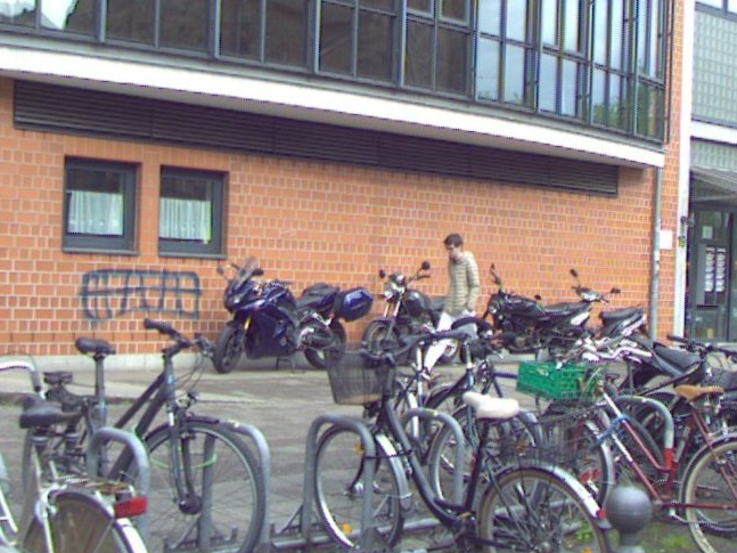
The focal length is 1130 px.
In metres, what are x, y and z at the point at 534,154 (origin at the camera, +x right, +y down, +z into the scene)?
(2.49, -1.79, 17.66)

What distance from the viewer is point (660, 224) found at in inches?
771

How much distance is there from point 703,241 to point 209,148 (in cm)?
1117

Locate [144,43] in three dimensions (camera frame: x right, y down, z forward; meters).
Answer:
(-2.44, -2.42, 12.05)

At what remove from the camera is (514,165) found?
17338 mm

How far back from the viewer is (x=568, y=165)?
59.6ft

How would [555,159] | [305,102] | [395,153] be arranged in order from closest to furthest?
[305,102] → [395,153] → [555,159]

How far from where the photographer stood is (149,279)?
12.9m

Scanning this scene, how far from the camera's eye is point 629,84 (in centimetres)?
1803

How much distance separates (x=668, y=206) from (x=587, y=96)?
3745 millimetres

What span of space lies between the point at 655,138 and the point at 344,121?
6.31 metres

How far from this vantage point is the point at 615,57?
21.0 metres

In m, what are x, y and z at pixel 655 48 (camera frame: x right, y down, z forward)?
(4.72, -3.66, 19.53)

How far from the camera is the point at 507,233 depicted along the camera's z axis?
56.4 ft

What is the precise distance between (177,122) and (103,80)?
1415mm

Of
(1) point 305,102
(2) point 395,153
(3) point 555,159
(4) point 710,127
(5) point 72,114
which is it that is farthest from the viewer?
(4) point 710,127

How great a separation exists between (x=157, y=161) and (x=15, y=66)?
220 centimetres

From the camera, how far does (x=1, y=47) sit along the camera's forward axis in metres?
11.2

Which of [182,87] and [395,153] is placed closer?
[182,87]

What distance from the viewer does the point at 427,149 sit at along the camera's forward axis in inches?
632

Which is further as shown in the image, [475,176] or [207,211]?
[475,176]

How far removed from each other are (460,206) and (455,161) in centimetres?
63
